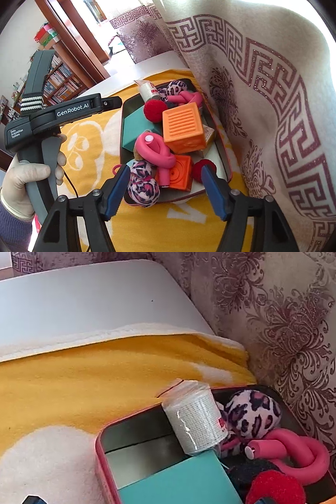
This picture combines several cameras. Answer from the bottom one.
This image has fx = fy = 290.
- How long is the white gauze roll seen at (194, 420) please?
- Around 5.4cm long.
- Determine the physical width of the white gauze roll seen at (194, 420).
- That'd be about 3.7cm.
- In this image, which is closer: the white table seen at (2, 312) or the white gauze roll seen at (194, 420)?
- The white gauze roll, by the look of it.
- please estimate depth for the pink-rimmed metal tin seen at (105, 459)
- The pink-rimmed metal tin seen at (105, 459) sits about 19.9cm away.
